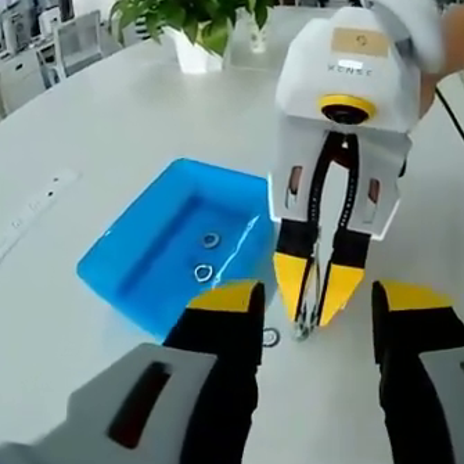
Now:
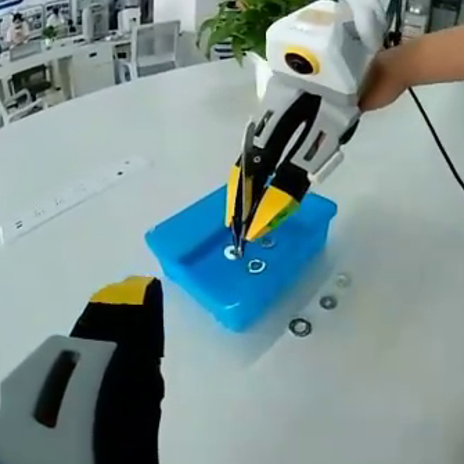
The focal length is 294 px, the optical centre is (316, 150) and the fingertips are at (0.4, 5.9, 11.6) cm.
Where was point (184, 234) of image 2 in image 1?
[119, 254]
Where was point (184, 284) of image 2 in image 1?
[126, 312]
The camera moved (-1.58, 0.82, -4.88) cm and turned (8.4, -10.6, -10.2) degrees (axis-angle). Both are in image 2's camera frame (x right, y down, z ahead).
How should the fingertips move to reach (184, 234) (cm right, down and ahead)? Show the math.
In image 1: (119, 254)
Lens distortion: too large to triangulate
Depth ≈ 27.4 cm
Right of the camera ≈ -13.7 cm
Down from the camera ≈ 8.7 cm
Offset = (right, down, depth) - fingertips = (-13.7, 8.7, 27.4) - (0.4, 5.9, 11.6) = (-14.1, 2.8, 15.8) cm
Between the fingers? no
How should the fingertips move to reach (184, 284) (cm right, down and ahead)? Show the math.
In image 1: (126, 312)
Lens distortion: too large to triangulate
Depth ≈ 21.4 cm
Right of the camera ≈ -11.3 cm
Down from the camera ≈ 11.4 cm
Offset = (right, down, depth) - fingertips = (-11.3, 11.4, 21.4) - (0.4, 5.9, 11.6) = (-11.7, 5.5, 9.8) cm
Between the fingers? no
